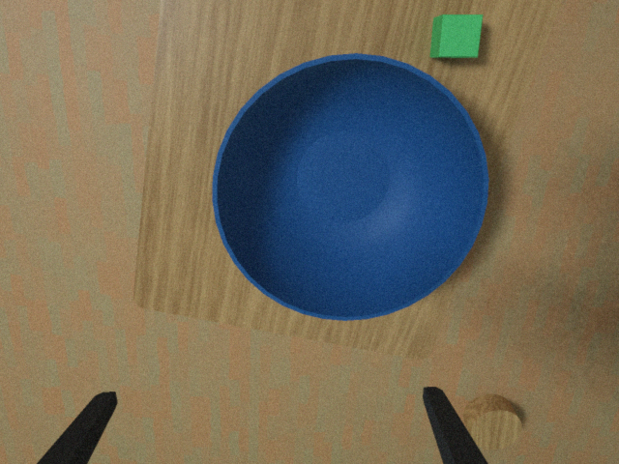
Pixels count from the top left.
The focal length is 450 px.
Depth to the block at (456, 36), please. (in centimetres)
28.4 centimetres

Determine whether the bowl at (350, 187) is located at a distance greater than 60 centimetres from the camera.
Nope

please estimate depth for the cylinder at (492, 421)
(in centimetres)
39.8 centimetres

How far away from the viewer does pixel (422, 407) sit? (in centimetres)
41.8 centimetres

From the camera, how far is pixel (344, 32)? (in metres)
0.306 metres

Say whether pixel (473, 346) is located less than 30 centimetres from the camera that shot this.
Nope

